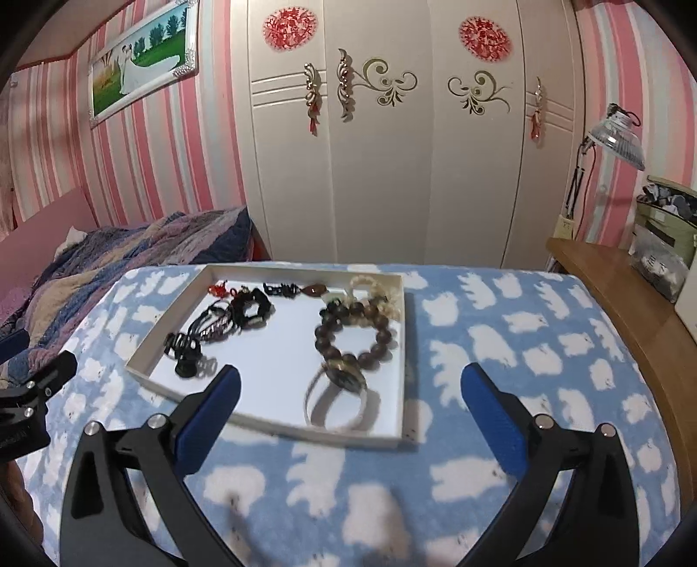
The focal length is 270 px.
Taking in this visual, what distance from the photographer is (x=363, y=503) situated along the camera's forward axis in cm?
17.2

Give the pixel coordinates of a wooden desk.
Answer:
(610, 279)

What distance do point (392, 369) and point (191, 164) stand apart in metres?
1.97

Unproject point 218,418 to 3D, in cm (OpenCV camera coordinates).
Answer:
(-4.8, 4.9, 8.2)

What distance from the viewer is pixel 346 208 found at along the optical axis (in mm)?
1097

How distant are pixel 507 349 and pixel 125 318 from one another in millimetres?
607

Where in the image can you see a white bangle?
(338, 404)

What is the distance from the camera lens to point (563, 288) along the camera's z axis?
1.255ft

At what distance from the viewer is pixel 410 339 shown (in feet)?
1.07

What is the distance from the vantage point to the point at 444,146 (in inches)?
35.81

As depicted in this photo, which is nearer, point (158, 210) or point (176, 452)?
point (176, 452)

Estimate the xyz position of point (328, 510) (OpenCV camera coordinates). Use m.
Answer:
(-0.018, 0.189, 0.167)

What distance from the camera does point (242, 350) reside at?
31.3cm

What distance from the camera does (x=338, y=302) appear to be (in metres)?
0.35

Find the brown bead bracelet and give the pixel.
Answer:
[355,334]

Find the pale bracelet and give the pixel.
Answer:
(377,295)

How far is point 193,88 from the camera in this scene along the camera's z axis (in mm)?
1203

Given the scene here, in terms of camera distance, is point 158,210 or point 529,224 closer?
point 529,224

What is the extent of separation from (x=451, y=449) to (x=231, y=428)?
220 millimetres

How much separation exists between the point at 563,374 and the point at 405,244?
0.97 metres
